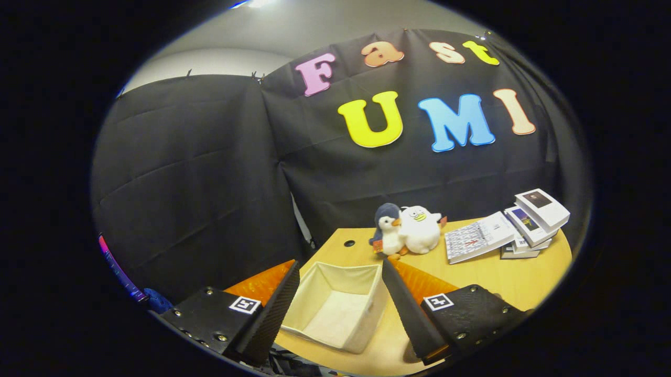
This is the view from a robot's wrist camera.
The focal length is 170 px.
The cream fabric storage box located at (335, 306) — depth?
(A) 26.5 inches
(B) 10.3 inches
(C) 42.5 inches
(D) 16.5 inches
D
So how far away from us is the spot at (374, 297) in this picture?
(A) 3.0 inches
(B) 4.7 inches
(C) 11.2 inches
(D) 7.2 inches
C
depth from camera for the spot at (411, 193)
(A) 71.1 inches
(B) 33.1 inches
B
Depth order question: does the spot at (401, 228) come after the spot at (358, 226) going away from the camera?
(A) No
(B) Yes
A
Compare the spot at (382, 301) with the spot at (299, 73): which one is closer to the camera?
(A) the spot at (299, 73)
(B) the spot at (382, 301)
B
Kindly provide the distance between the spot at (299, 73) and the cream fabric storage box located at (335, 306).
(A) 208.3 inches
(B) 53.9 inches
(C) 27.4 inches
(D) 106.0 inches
B
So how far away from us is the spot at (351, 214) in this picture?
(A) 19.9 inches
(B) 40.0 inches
B
